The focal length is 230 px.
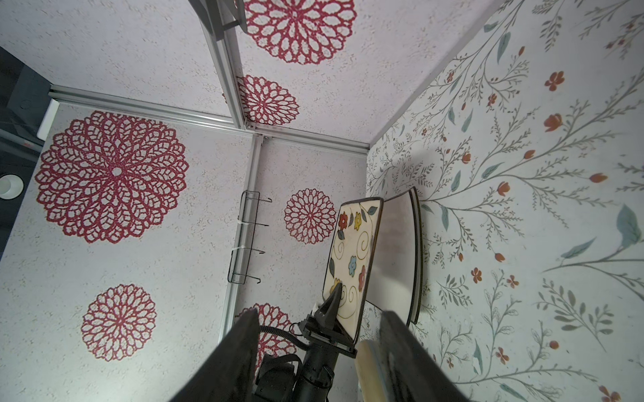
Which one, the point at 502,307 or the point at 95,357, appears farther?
the point at 95,357

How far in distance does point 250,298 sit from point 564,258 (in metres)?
0.651

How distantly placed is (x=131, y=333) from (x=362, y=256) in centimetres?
63.6

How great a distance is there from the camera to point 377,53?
1.452 feet

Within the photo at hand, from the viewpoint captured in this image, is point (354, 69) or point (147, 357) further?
point (147, 357)

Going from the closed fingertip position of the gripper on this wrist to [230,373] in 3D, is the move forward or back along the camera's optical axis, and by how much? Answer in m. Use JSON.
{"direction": "back", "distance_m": 0.028}

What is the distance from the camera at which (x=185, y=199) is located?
0.666 meters

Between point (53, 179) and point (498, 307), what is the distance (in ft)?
3.328

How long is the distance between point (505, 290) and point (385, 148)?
42.4 centimetres

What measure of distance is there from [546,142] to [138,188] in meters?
0.864

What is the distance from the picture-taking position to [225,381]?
0.065 meters

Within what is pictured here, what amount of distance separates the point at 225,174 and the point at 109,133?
35.1 cm

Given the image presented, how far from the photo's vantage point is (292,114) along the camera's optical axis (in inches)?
26.19

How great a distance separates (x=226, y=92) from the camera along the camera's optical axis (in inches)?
21.76

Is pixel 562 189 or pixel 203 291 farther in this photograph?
pixel 203 291

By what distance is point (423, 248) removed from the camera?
0.395 m

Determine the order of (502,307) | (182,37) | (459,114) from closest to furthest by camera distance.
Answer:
(502,307) < (459,114) < (182,37)

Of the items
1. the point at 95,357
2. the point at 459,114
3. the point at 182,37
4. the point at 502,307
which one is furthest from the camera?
the point at 95,357

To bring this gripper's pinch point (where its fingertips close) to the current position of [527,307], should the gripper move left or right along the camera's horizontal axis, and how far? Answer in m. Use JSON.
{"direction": "right", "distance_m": 0.207}

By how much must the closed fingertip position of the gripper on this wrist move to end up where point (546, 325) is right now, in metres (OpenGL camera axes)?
(0.208, -0.061, -0.111)

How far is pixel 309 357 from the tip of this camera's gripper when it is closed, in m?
0.369

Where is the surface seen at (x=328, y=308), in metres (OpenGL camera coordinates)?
(0.016, -0.207, -0.440)

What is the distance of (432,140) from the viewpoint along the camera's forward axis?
406 mm

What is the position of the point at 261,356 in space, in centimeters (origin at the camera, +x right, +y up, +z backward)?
(-16.2, -41.7, -62.2)

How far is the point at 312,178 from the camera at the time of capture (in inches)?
29.84

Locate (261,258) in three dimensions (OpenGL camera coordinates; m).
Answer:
(-0.176, -0.174, -0.673)

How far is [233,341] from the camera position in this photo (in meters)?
0.074
